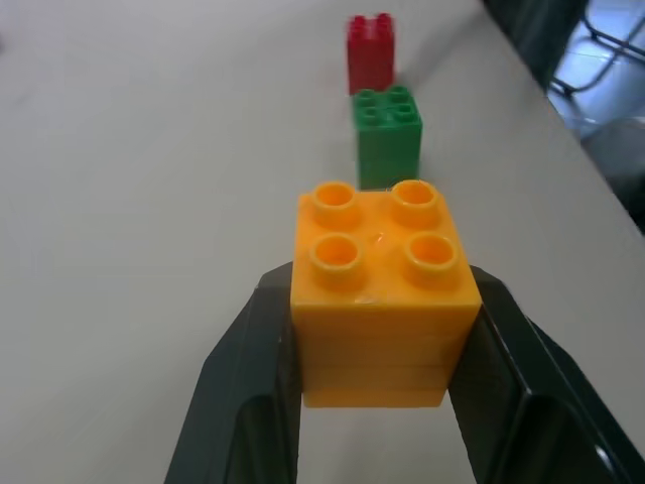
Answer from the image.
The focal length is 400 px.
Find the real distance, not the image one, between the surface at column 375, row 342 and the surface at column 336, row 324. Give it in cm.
0.9 centimeters
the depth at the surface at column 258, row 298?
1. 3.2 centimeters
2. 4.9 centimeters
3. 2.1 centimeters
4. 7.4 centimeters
4.
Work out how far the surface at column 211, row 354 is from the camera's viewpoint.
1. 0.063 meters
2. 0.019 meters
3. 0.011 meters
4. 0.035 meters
1.
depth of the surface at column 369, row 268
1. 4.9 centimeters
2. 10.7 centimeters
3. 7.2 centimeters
3.
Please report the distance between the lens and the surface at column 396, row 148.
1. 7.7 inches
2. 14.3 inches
1.
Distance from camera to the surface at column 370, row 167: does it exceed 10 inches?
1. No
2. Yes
1.
